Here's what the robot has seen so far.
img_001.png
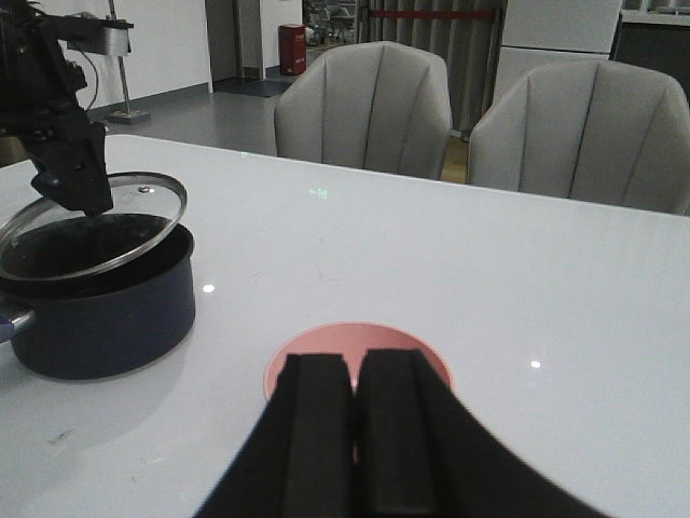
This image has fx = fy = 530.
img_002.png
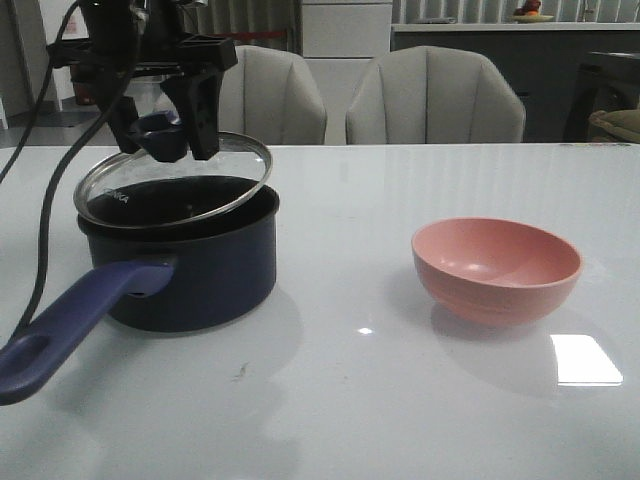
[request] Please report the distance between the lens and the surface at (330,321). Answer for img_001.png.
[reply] 0.539 metres
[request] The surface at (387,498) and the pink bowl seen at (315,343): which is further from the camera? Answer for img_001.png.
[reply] The pink bowl seen at (315,343)
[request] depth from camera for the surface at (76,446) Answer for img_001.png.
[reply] 0.393 metres
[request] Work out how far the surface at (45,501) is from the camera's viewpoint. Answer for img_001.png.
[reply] 0.351 metres
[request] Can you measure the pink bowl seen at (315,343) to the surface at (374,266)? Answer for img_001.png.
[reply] 0.234 metres
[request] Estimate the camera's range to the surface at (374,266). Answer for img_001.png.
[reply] 0.645 metres
